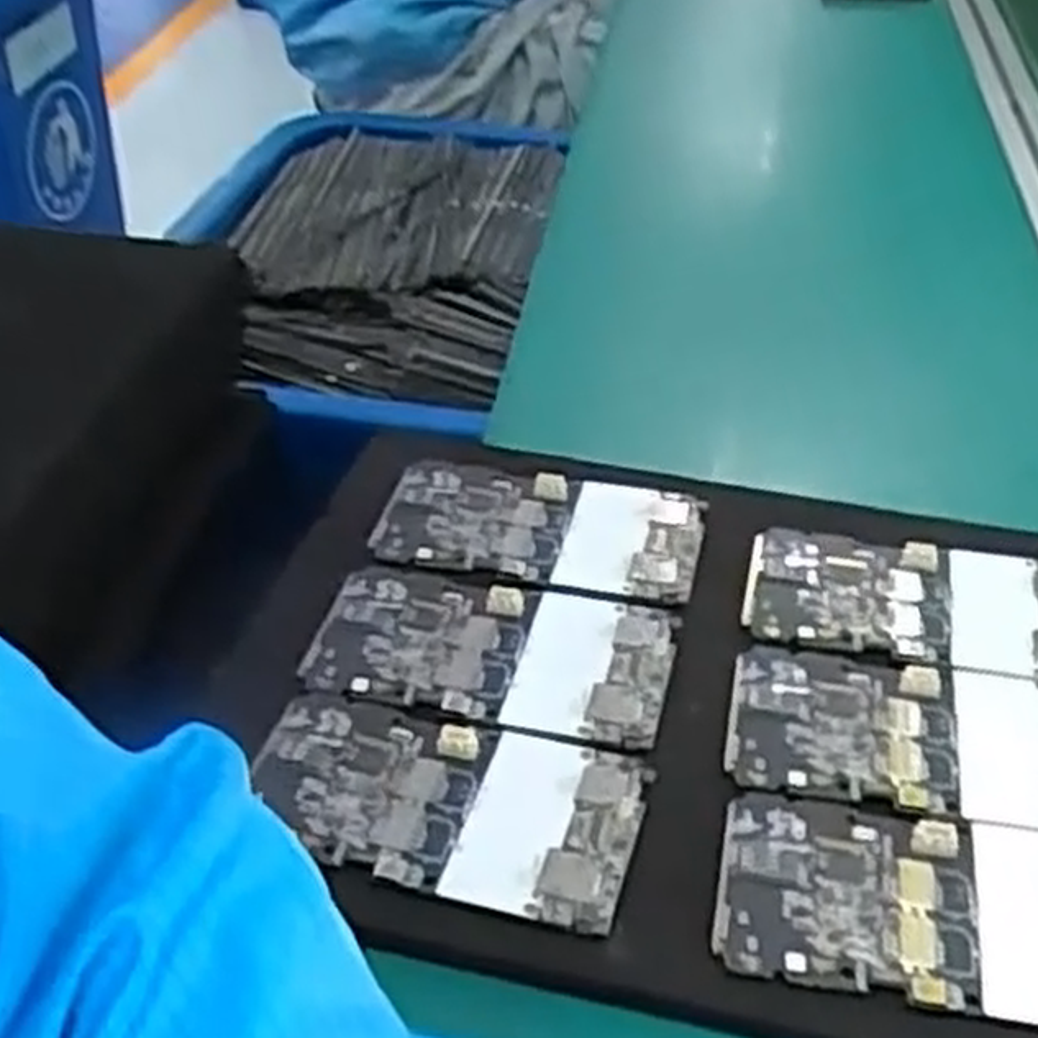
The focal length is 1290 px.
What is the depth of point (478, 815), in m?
0.420
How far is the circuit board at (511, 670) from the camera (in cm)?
48.1
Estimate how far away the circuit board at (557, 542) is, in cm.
53.7
